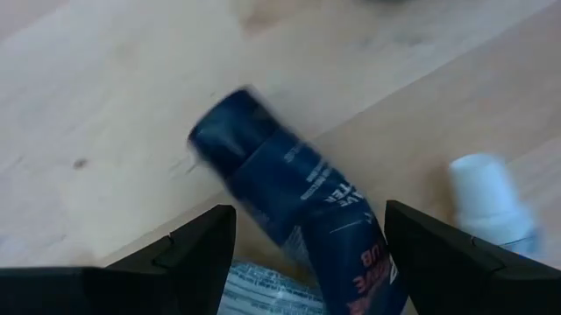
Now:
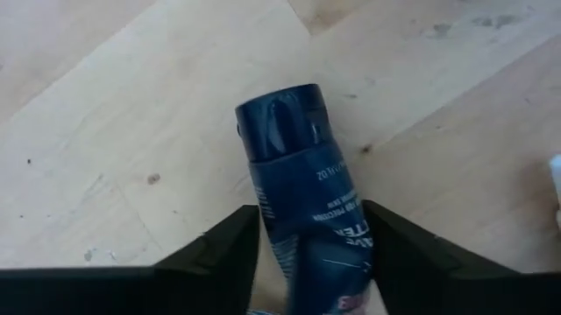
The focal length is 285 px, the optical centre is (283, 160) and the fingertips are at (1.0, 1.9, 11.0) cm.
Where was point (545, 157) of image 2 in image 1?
[449, 160]
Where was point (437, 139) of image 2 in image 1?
[365, 136]
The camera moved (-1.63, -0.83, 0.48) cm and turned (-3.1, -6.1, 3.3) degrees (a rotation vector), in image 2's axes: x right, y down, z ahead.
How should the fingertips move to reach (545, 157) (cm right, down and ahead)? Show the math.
Same point in image 1: (449, 160)
Lens distortion: small
Without the rotation = (449, 160) rotated by (3.1, 6.1, -3.3) degrees = (492, 133)
Disparity in x = 492 - 545 = -53 px
Pixels from centre = 492 - 283 = 209 px
Depth = (focal length * move right - pixels from centre * move ahead) / disparity = (285 * (-1.63) - 209 * 0.48) / (-53) = (-464.55 - 100.32) / (-53) = -564.87 / (-53) = 10.7 cm
Right of the camera: about 10.0 cm
Down from the camera: about -0.1 cm
Offset = (right, down, depth) - fingertips = (10.0, -0.1, 10.7) - (1.0, 1.9, 11.0) = (9.0, -2.0, -0.3) cm
Between the fingers? no
